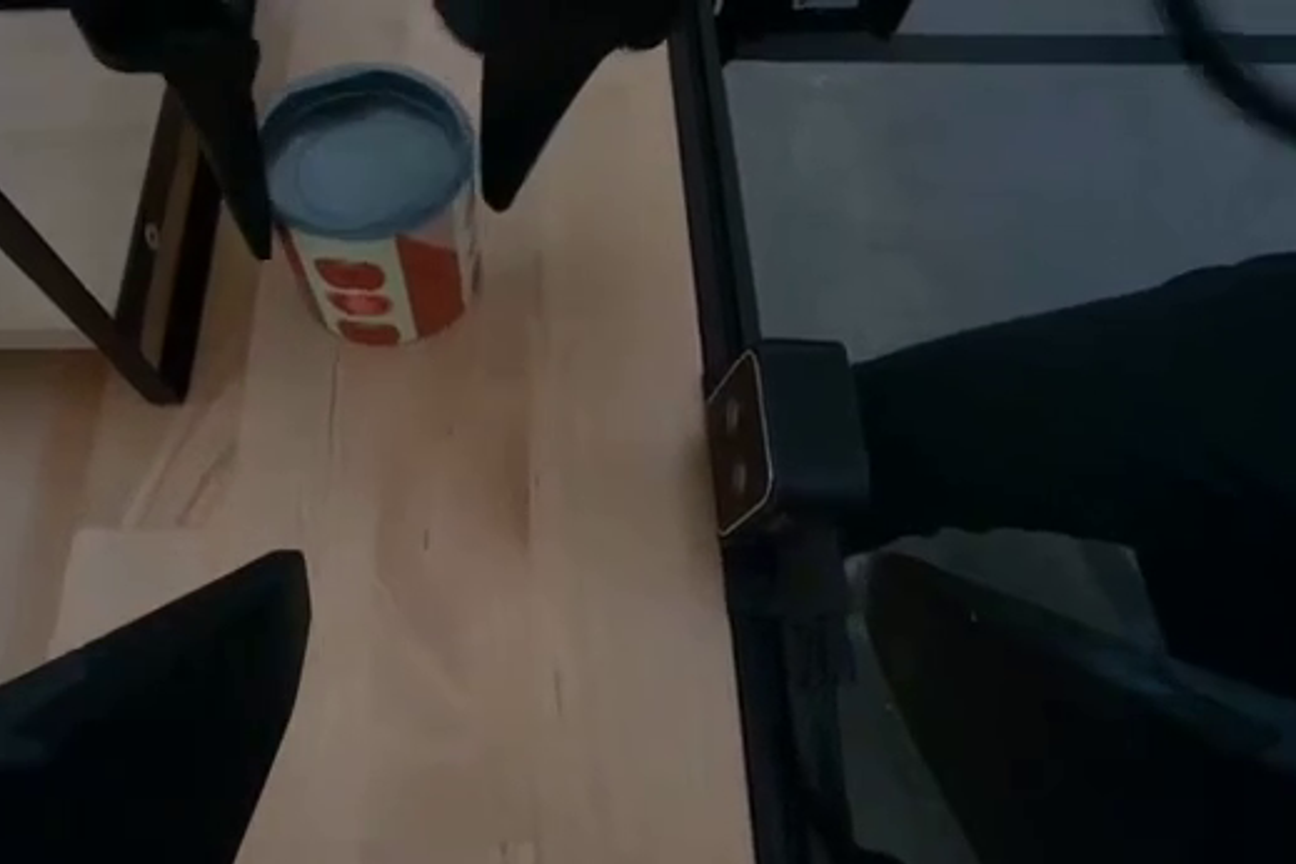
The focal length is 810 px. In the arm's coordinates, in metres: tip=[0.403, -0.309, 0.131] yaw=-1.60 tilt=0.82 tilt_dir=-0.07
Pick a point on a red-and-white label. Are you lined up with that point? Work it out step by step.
Red-and-white label: at (365, 285)
Going straight down, the gripper lands at: (548, 736)
Gap right in the image ≈ -0.055 m
Gap up in the image ≈ 0.118 m
Image right, in the arm's axes = (cos(yaw), sin(yaw)) = (cos(-1.60), sin(-1.60)) = (-0.029, -1.000)
Image up, in the arm's axes = (-sin(yaw), cos(yaw)) = (1.000, -0.029)
Move = gap right × image right + gap up × image up = -0.055 × (-0.029, -1.000) + 0.118 × (1.000, -0.029) = (0.120, 0.052) m
Target = tip + move = (0.403, -0.309) + (0.120, 0.052) = (0.523, -0.257) m
Length of the move = √(0.120² + 0.052²) = 0.131 m
Lined up (within 0.02 m)? 0.131 ≥ 0.02, so no
